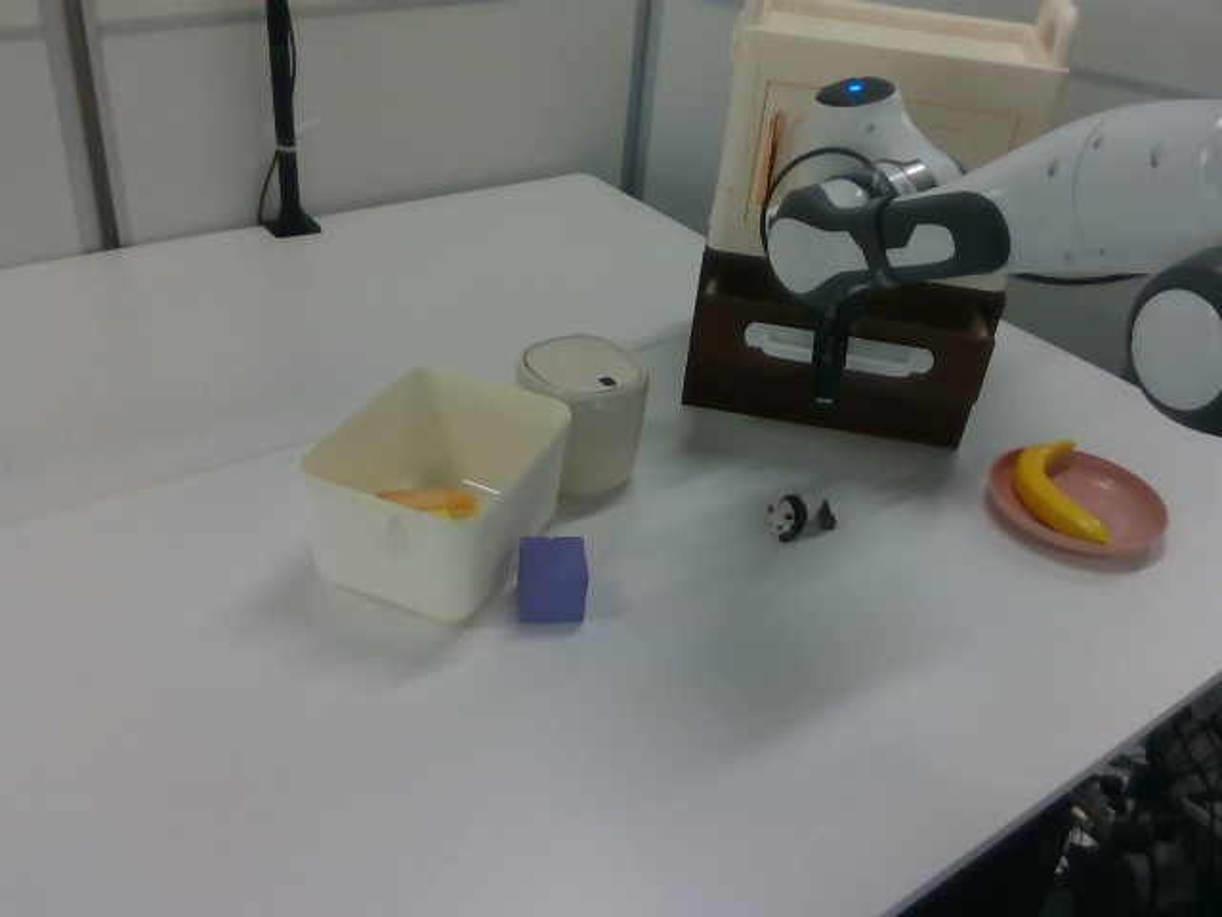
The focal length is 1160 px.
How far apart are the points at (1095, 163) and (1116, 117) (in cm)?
3.7
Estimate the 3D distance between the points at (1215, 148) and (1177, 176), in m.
0.02
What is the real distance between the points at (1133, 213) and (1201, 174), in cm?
4.8
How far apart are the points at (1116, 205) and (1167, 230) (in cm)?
3.6
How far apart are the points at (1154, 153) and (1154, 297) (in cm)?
10.5
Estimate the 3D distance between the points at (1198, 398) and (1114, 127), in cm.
20.6
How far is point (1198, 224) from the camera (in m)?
0.68
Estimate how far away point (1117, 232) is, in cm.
72.8
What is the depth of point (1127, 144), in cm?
71.6
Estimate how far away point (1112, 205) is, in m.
0.72
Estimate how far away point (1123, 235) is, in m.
0.73
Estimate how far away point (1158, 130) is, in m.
0.70
